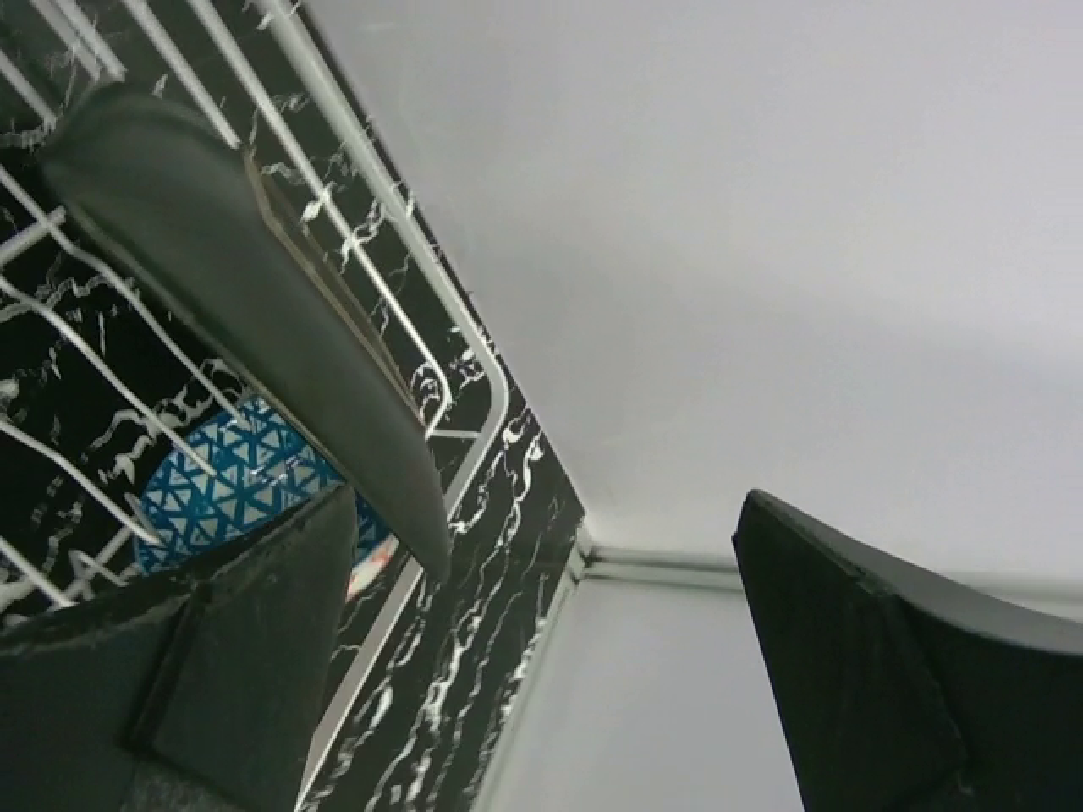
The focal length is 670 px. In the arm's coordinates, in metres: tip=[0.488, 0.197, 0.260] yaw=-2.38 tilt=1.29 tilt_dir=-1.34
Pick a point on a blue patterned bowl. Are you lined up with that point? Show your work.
Blue patterned bowl: pixel (268, 469)
Spot straight below the gripper: (31, 497)
Gap right in the image ≈ 0.080 m
Gap up in the image ≈ 0.012 m
Image right, in the arm's axes = (cos(yaw), sin(yaw)) = (cos(-2.38), sin(-2.38)) = (-0.724, -0.690)
Image up, in the arm's axes = (-sin(yaw), cos(yaw)) = (0.690, -0.724)
Move = gap right × image right + gap up × image up = 0.080 × (-0.724, -0.690) + 0.012 × (0.690, -0.724) = (-0.050, -0.064) m
New position = tip + move = (0.488, 0.197) + (-0.050, -0.064) = (0.438, 0.133) m
Distance to move = √((-0.050)² + (-0.064)²) = 0.081 m
Lined up (within 0.02 m)? 0.081 ≥ 0.02, so no
